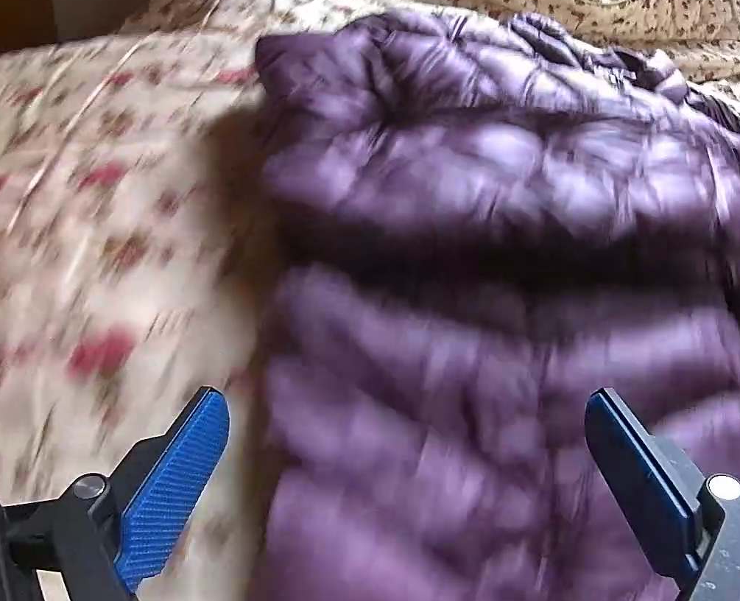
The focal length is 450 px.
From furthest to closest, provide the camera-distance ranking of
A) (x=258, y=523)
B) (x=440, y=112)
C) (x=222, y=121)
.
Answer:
(x=222, y=121) > (x=440, y=112) > (x=258, y=523)

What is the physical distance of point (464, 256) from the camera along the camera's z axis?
0.523ft

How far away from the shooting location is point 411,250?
0.157 meters

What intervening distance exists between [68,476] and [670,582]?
20.4 centimetres

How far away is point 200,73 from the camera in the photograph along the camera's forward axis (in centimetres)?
26.3

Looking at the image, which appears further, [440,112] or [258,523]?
[440,112]

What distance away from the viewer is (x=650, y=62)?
301mm

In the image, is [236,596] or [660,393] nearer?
[236,596]

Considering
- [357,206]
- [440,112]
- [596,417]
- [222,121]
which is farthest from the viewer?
[222,121]

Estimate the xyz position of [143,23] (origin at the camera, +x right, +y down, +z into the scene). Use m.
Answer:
(-0.344, -0.396, 0.518)

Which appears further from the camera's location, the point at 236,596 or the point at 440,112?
the point at 440,112

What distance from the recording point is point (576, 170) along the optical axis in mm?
176

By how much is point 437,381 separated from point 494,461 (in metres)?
0.030

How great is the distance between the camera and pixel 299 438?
0.121 meters

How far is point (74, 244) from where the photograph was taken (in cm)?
18.2

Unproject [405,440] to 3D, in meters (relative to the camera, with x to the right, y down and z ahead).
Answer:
(0.010, 0.040, 0.125)

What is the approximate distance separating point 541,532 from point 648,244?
0.126 meters

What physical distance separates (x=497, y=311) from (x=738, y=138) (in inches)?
11.48

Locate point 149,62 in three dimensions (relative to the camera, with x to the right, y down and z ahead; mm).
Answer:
(-167, -170, 272)

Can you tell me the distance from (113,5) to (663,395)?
5.258 feet

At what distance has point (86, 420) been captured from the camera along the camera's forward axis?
0.141m

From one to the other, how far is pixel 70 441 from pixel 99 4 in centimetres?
152.8

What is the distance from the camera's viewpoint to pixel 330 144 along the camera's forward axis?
0.184m
